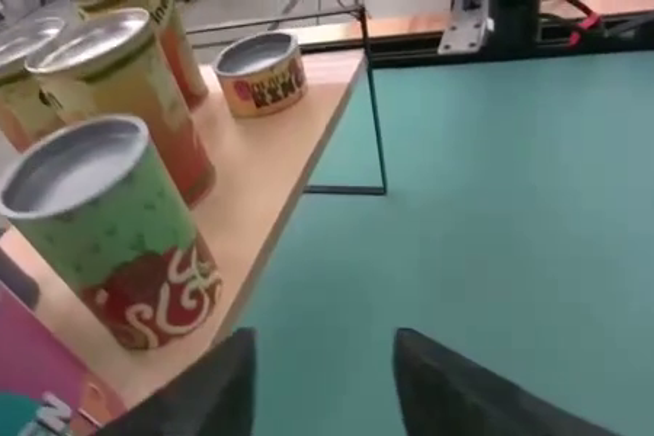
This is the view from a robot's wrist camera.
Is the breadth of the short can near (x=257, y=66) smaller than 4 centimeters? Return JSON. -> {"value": false}
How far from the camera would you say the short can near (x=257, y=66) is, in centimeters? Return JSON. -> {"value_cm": 33.7}
